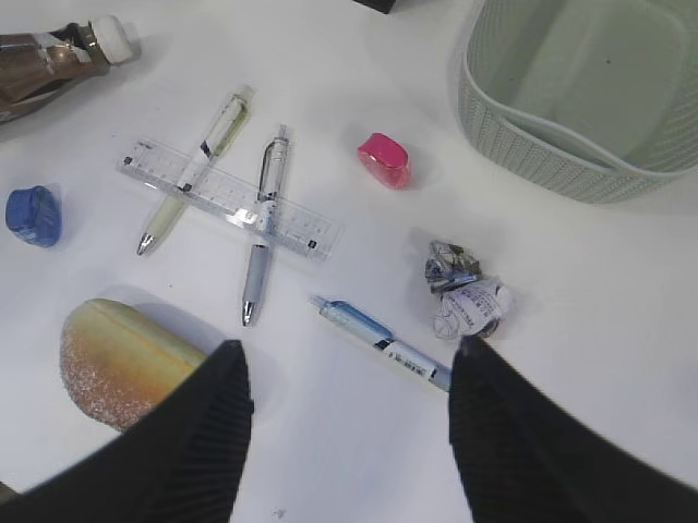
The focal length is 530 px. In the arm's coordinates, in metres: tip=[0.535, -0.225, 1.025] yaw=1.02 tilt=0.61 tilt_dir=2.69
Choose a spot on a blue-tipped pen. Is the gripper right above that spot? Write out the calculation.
Blue-tipped pen: pixel (382, 341)
Going straight down, the gripper lands at: (365, 344)
Offset right in the picture: about 0.011 m
Offset up in the picture: about 0.002 m
Picture right, in the arm's axes = (cos(yaw), sin(yaw)) = (cos(1.02), sin(1.02)) = (0.523, 0.852)
Picture up, in the arm's axes = (-sin(yaw), cos(yaw)) = (-0.852, 0.523)
Move = offset right * picture right + offset up * picture up = 0.011 * (0.523, 0.852) + 0.002 * (-0.852, 0.523) = (0.004, 0.010) m
Goal = tip + move = (0.535, -0.225) + (0.004, 0.010) = (0.539, -0.215) m
Distance to move = sqrt(0.004^2 + 0.010^2) = 0.011 m
Lined up (within 0.02 m)? 0.011 < 0.02, so yes
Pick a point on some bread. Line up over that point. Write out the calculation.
Bread: pixel (127, 360)
Going straight down, the gripper lands at: (365, 344)
Offset right in the picture: about -0.134 m
Offset up in the picture: about -0.006 m
Picture right, in the arm's axes = (cos(yaw), sin(yaw)) = (cos(1.02), sin(1.02)) = (0.523, 0.852)
Picture up, in the arm's axes = (-sin(yaw), cos(yaw)) = (-0.852, 0.523)
Move = offset right * picture right + offset up * picture up = -0.134 * (0.523, 0.852) + (-0.006) * (-0.852, 0.523) = (-0.065, -0.117) m
Goal = tip + move = (0.535, -0.225) + (-0.065, -0.117) = (0.470, -0.342) m
Distance to move = sqrt((-0.065)^2 + (-0.117)^2) = 0.134 m
Already lined up (within 0.02 m)? 0.134 >= 0.02, so no
